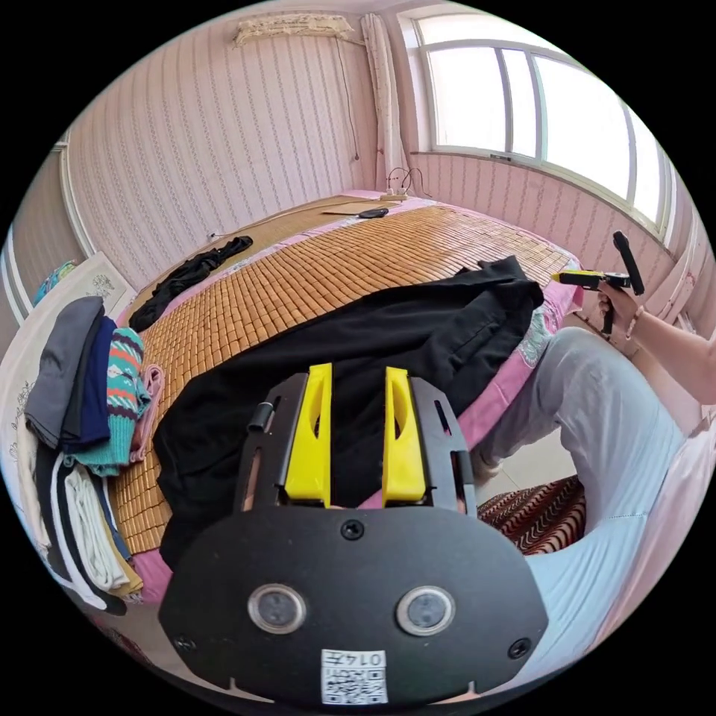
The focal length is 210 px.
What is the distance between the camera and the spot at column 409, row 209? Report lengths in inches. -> Approximately 43.5 in.
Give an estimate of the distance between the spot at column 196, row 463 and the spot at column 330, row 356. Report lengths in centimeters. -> Estimated: 31.7 cm.
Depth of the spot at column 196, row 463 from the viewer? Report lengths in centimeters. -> Approximately 27.8 cm.
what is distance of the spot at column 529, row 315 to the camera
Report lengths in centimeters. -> I'd estimate 39.6 cm.
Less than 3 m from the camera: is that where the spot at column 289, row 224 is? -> Yes.
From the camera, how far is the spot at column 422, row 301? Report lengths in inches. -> About 18.5 in from the camera.
